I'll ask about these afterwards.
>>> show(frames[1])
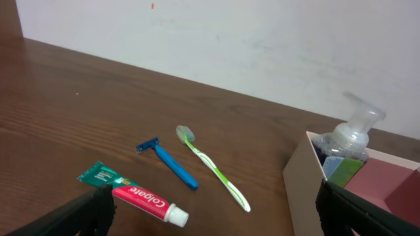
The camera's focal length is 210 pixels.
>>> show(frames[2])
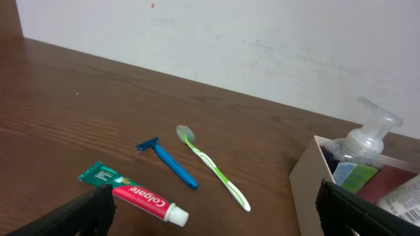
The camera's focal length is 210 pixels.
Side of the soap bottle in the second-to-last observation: right.
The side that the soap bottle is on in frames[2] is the right.
